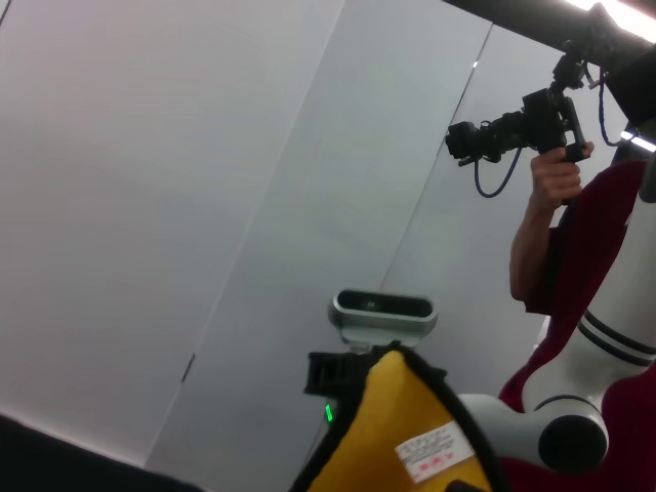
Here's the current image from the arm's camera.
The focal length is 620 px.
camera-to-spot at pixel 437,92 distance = 132 cm
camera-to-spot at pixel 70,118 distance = 80 cm
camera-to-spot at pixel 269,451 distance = 127 cm
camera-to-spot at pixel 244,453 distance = 126 cm
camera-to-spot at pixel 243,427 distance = 125 cm
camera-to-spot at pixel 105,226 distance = 82 cm
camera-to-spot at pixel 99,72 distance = 81 cm
